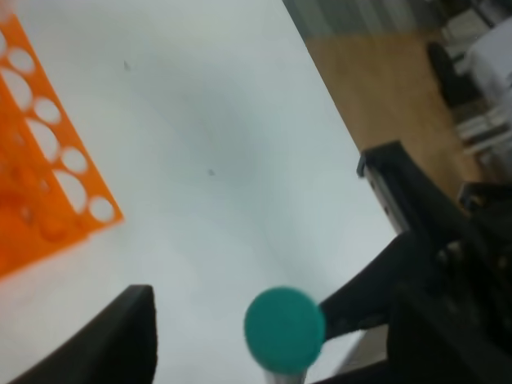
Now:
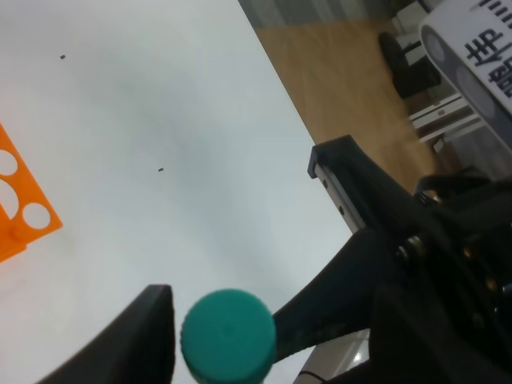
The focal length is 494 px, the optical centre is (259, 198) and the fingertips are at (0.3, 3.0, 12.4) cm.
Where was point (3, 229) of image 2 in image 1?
[71, 220]
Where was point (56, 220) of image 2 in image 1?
[118, 212]
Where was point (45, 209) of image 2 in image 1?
[108, 203]
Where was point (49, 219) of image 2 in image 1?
[112, 212]
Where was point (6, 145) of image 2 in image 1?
[76, 144]
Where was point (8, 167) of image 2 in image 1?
[77, 164]
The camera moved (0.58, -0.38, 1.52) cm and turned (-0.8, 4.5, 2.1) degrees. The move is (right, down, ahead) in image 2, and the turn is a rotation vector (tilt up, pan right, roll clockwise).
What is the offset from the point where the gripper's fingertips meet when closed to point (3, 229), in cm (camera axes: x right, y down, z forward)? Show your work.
Match in image 1: (71, 220)
Lens distortion: small
With the camera's turn undone = (71, 220) rotated by (0.8, -4.5, -2.1) degrees = (26, 222)
Shift in x = 26 - 3 = 23 px
Pixels from centre = 26 - 259 = -233 px
Depth = (focal length · move right - pixels from centre · move ahead) / shift = (494 · 0.58 - (-233) · 1.52) / 23 = (286.52 - (-354.16)) / 23 = 640.68 / 23 = 27.9 cm
Right of the camera ≈ -14.3 cm
Down from the camera ≈ 1.8 cm
From the fingertips = (right, down, depth) - fingertips = (-14.3, 1.8, 27.9) - (0.3, 3.0, 12.4) = (-14.6, -1.2, 15.5) cm
Between the fingers? no
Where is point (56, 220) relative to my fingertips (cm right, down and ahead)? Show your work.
Match in image 1: (118, 212)
Lens distortion: small, but the parallax is too slight for a reliable depth
Depth ≈ 28.3 cm
Right of the camera = (x - centre x) · depth / focal length = (56 - 259) · 28.3 / 494 = -11.6 cm
Down from the camera = (y - centre y) · depth / focal length = (220 - 198) · 28.3 / 494 = 1.3 cm
From the fingertips = (right, down, depth) - fingertips = (-11.6, 1.3, 28.3) - (0.3, 3.0, 12.4) = (-11.9, -1.7, 15.9) cm
Between the fingers? no
